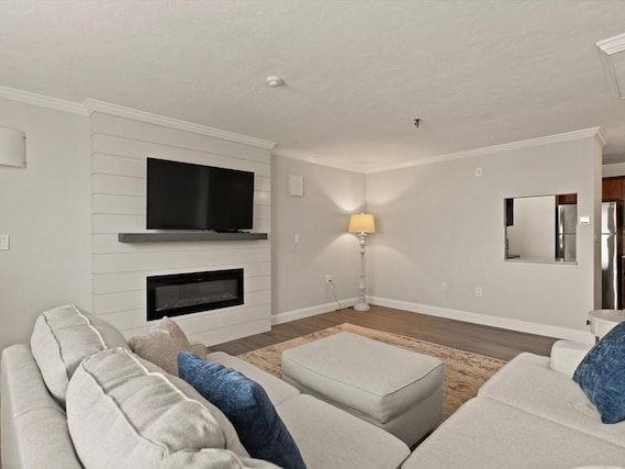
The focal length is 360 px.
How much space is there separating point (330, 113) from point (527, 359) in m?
2.58

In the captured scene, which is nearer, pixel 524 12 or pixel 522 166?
pixel 524 12

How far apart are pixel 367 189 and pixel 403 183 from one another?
2.42 ft

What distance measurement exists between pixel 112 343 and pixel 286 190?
3801 millimetres

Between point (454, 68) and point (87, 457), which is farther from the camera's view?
point (454, 68)

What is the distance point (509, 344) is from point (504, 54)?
3.03 metres

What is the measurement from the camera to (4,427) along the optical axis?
1.29 meters

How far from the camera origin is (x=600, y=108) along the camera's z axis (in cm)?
327

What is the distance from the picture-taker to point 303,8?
1868 millimetres

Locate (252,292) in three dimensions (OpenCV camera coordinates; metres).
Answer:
(-0.74, 0.71, 4.41)

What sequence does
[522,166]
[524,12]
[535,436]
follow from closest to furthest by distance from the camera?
[535,436] → [524,12] → [522,166]

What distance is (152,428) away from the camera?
72 centimetres

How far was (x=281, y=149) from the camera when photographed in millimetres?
4906

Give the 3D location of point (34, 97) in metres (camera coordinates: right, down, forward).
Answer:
(-2.32, -1.15, 3.05)

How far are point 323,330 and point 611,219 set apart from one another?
4.61m

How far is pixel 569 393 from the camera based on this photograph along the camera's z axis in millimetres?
1754

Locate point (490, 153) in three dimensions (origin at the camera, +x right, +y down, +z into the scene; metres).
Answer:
(2.37, -1.08, 4.75)

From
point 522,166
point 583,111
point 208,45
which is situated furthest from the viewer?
point 522,166

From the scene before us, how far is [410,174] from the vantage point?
5.66 metres

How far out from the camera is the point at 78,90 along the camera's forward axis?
9.64 feet

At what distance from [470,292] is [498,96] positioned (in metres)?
2.84

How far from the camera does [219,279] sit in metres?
4.13

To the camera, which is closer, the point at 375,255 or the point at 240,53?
the point at 240,53
